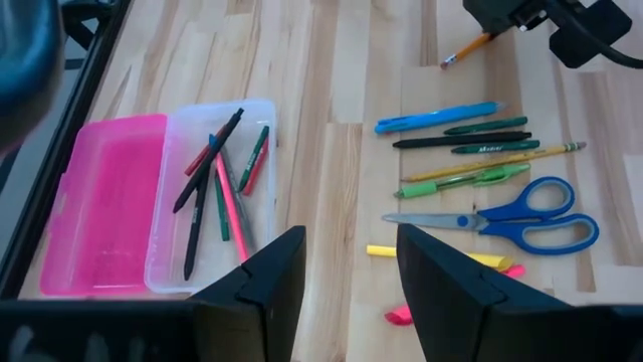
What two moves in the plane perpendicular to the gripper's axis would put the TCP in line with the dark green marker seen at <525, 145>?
Move the gripper 20.3 cm right and 2.3 cm down.
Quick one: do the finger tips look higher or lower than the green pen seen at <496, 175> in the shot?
The finger tips are lower in the shot.
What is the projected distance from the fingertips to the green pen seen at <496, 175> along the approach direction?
22.2 cm forward.
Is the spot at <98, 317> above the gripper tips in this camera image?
No.
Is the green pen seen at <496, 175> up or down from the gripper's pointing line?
In the tool frame, pointing straight at the green pen seen at <496, 175> requires the gripper to move down.
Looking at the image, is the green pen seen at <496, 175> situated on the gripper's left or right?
Should be right.
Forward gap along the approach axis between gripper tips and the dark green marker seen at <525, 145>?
Close to 24.0 cm.
